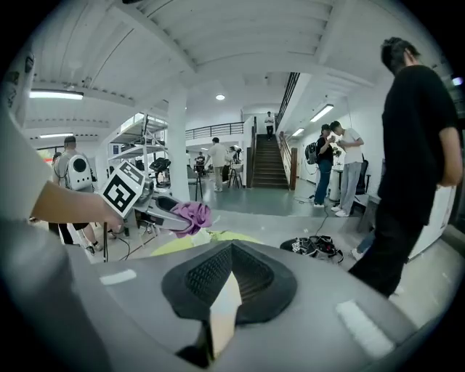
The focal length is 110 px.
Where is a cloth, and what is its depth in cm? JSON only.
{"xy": [196, 212], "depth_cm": 23.9}
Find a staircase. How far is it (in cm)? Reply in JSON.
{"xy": [269, 169], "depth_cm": 389.0}
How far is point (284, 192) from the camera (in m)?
2.920
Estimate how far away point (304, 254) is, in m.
0.992
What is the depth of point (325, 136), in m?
1.614
